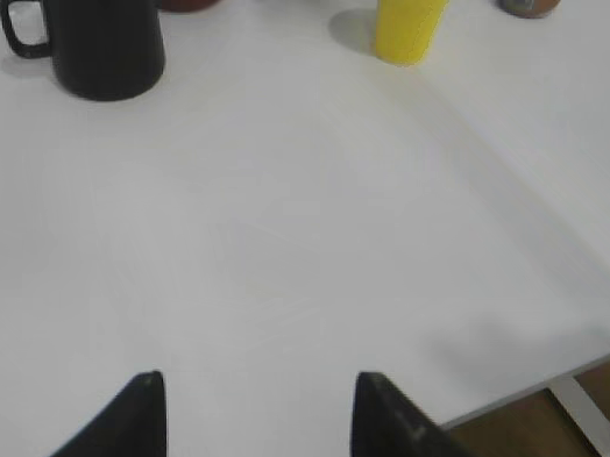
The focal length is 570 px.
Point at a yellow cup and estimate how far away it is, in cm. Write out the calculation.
Pixel: (409, 30)
Endpoints: (375, 33), (435, 33)
Apparent size = 435 − 375 = 60 px
Physical size ≈ 4.8 cm
Distance = focal length × physical size ÷ apparent size = 570 × 4.8 ÷ 60 = 45.6 cm
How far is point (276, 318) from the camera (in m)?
0.331
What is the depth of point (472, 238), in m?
0.370
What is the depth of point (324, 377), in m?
0.309
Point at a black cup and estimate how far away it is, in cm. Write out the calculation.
Pixel: (107, 48)
Endpoints: (13, 51), (163, 51)
Apparent size = 163 − 13 = 150 px
Physical size ≈ 11.5 cm
Distance = focal length × physical size ÷ apparent size = 570 × 11.5 ÷ 150 = 43.7 cm
